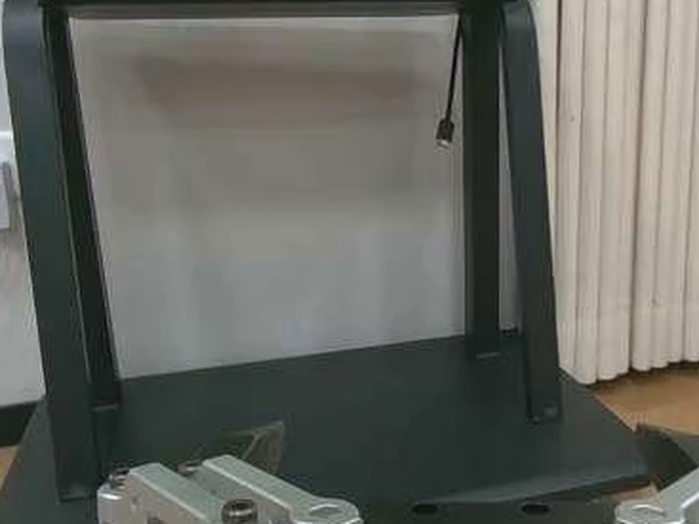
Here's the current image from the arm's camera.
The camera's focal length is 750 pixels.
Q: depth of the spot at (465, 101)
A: 988 millimeters.
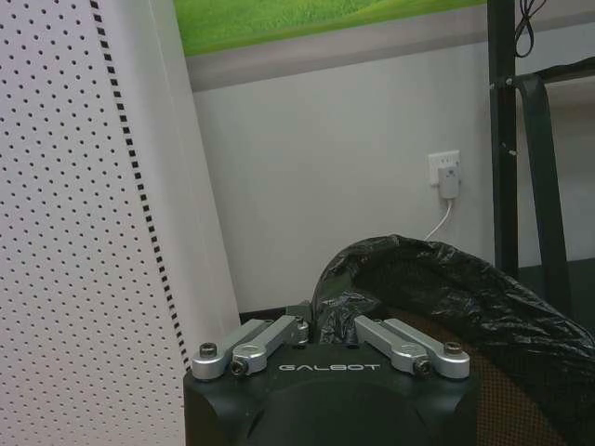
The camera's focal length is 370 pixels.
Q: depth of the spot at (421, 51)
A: 907 millimeters.
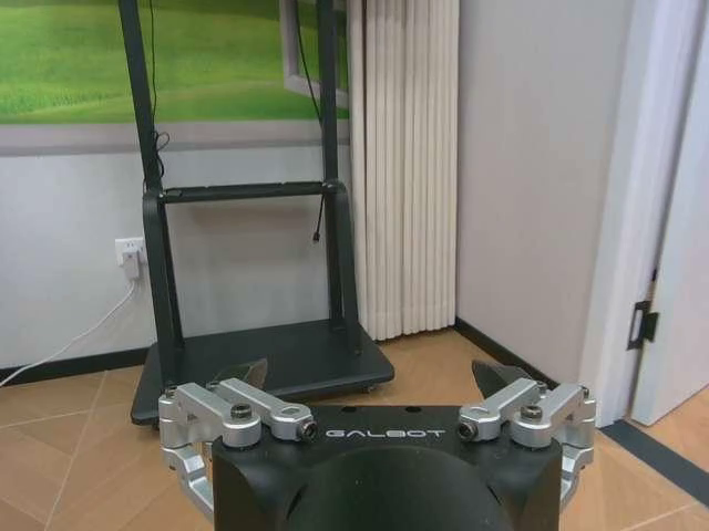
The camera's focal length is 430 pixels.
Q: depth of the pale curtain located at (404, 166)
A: 1408 millimeters.
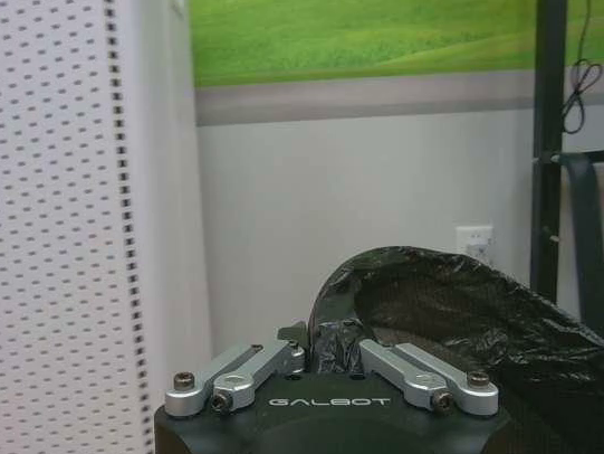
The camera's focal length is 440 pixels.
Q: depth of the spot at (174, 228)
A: 555 millimeters.
